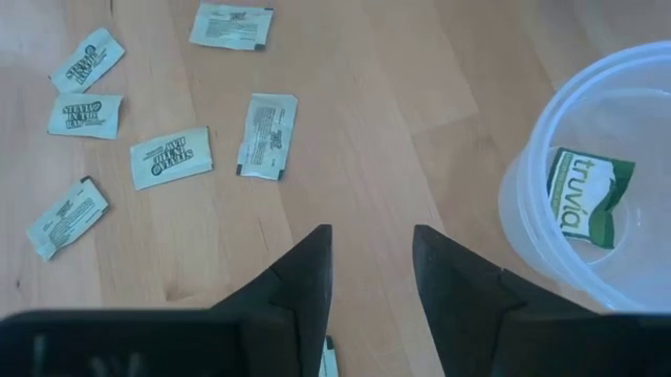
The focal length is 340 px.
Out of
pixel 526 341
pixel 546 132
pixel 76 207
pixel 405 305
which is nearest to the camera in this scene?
pixel 526 341

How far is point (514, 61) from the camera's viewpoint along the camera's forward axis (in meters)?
0.22

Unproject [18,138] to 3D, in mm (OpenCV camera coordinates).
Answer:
(-254, -39, 271)

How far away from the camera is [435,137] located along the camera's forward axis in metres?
0.22

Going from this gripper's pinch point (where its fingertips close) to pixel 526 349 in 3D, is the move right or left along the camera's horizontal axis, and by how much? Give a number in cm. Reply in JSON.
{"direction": "right", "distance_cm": 2.0}

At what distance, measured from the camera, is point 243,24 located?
260mm

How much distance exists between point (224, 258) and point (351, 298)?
88 mm

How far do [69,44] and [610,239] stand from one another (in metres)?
0.41

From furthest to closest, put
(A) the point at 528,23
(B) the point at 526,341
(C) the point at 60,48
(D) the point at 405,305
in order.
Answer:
(C) the point at 60,48 > (A) the point at 528,23 > (D) the point at 405,305 > (B) the point at 526,341

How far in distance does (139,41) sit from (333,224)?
218 mm

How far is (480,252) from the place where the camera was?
203 mm

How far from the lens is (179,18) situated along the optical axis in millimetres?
271

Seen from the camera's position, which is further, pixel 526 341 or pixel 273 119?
pixel 273 119

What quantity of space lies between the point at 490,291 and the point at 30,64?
14.99 inches

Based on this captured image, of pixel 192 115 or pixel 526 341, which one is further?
pixel 192 115

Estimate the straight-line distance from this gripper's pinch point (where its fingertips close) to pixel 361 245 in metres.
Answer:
0.11

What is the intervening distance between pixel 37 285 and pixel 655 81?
14.96 inches

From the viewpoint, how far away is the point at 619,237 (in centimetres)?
19.0

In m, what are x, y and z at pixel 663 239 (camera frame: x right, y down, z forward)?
(0.183, 0.029, 0.187)

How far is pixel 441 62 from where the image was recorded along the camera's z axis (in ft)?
0.76

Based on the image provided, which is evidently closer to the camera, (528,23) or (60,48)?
(528,23)

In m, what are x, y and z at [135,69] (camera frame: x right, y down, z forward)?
(-0.157, -0.093, 0.268)

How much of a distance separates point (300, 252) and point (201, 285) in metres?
0.17

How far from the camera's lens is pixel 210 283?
225mm

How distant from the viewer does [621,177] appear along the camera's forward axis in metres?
0.19

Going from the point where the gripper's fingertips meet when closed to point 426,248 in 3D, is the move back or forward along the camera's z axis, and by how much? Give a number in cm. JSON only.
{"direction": "back", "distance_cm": 1.9}

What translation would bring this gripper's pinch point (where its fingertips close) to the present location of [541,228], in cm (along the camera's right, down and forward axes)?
(6.2, -0.4, 0.8)
